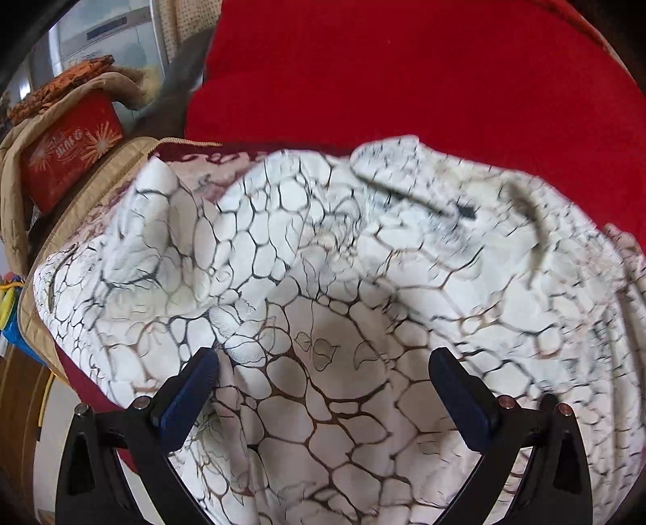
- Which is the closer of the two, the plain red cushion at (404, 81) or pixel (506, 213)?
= pixel (506, 213)
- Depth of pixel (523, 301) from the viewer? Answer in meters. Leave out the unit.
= 0.146
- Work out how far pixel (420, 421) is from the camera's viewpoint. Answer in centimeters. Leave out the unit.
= 12.1
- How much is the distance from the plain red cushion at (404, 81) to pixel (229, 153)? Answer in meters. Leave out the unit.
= 0.336
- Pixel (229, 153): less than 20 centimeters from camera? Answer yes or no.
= no
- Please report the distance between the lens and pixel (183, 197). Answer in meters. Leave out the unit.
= 0.156
